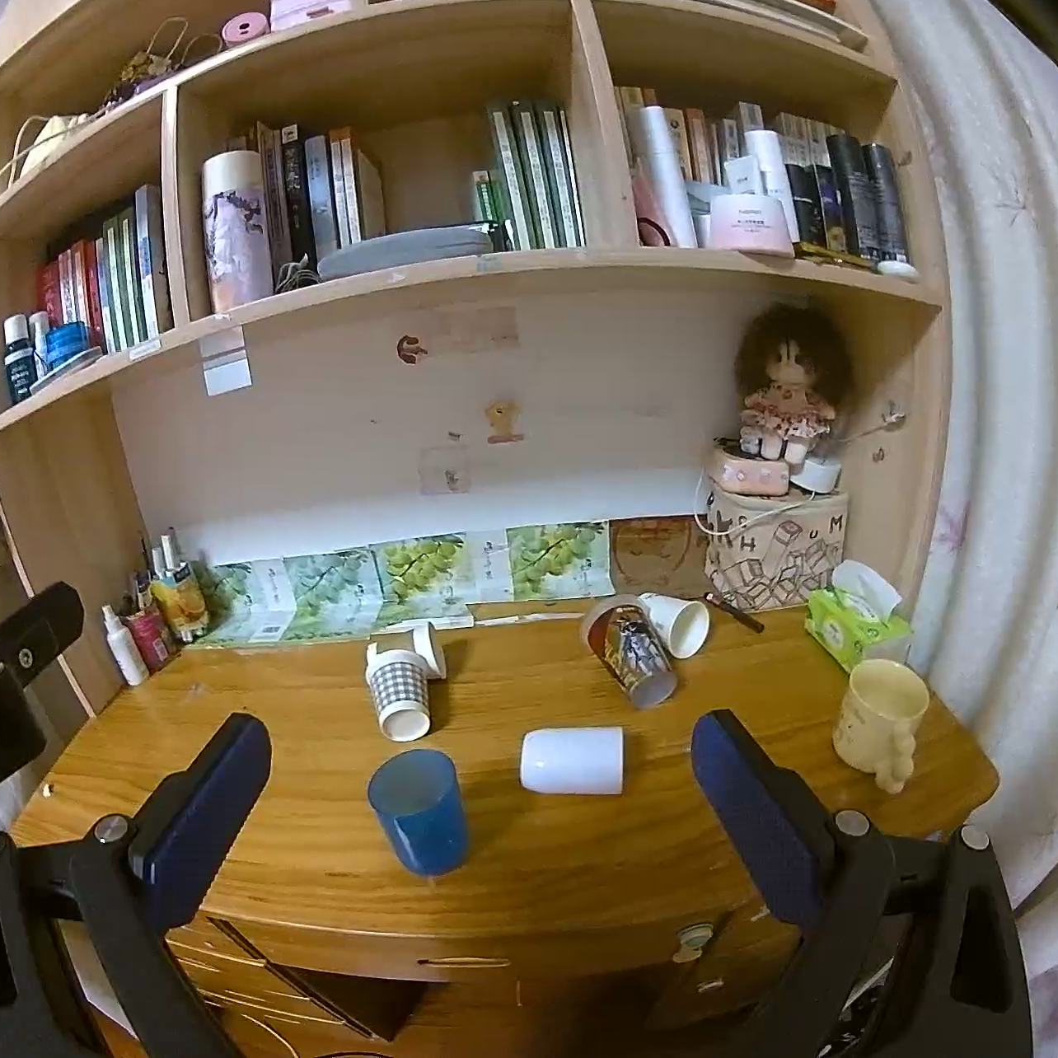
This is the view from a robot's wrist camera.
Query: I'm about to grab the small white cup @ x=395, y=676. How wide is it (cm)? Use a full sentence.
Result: Width-wise, the small white cup @ x=395, y=676 comes in at 5.8 cm.
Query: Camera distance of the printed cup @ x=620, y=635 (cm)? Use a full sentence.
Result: The depth of the printed cup @ x=620, y=635 is 53.1 cm.
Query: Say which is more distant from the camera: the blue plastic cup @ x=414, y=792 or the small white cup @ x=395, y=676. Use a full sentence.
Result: Between the blue plastic cup @ x=414, y=792 and the small white cup @ x=395, y=676, the object deeper in the scene is the small white cup.
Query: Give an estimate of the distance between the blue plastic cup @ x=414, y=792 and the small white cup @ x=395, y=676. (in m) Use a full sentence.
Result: The small white cup @ x=395, y=676 lies at a distance from the blue plastic cup @ x=414, y=792 of about 0.202 m.
